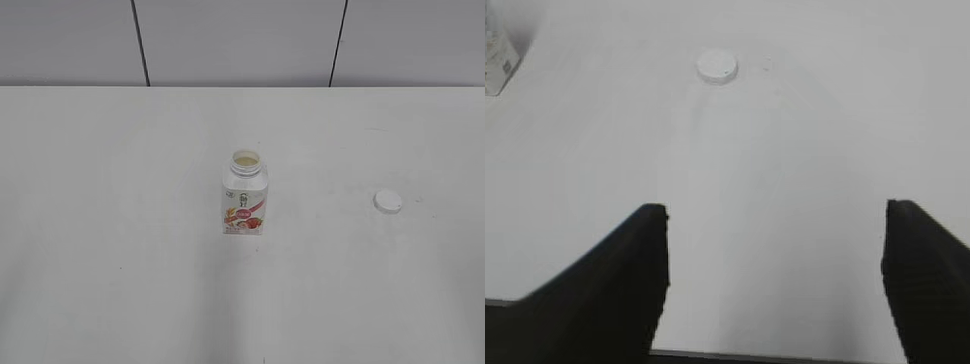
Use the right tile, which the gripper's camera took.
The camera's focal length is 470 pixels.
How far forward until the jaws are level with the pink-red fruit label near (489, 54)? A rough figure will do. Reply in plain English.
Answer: The forward distance from the fingertips along the tool axis to the pink-red fruit label near (489, 54) is 32 cm.
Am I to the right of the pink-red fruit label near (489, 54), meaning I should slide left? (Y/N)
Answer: Y
